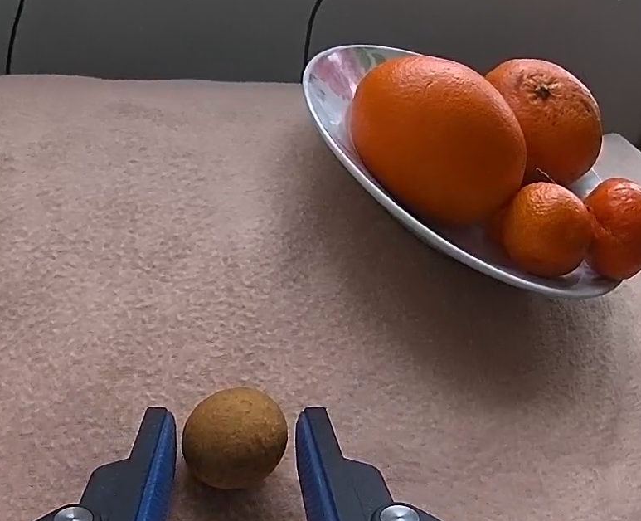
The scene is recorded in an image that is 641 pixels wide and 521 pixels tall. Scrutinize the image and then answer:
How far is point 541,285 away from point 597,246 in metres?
0.038

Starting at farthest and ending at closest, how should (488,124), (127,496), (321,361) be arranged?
1. (488,124)
2. (321,361)
3. (127,496)

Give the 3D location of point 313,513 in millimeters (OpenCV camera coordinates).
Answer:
(0, 49, 90)

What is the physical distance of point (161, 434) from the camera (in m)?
0.101

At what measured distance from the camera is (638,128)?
2.390 ft

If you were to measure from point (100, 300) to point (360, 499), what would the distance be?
0.324ft

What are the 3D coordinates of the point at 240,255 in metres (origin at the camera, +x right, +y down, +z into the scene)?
(-0.027, -0.002, 0.173)

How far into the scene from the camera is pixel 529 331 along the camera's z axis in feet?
0.661

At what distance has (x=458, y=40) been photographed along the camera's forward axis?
471 mm

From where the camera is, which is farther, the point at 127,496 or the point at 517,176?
the point at 517,176

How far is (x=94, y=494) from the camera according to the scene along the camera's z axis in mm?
79

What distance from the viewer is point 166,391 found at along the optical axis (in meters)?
0.132

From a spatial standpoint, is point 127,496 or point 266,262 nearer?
point 127,496

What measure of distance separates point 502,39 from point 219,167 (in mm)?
426

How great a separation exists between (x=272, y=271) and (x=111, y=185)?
0.069 metres

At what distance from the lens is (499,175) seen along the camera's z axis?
184 mm

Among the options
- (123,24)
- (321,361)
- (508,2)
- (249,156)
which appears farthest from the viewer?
(508,2)

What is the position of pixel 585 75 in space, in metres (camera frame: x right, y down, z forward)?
(0.360, -0.245, 0.582)

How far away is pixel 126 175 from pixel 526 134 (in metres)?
0.179

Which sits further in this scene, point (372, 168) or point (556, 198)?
point (372, 168)

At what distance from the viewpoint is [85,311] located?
0.139 m

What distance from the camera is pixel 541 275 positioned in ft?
0.610

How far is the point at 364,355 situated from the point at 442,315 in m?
0.042
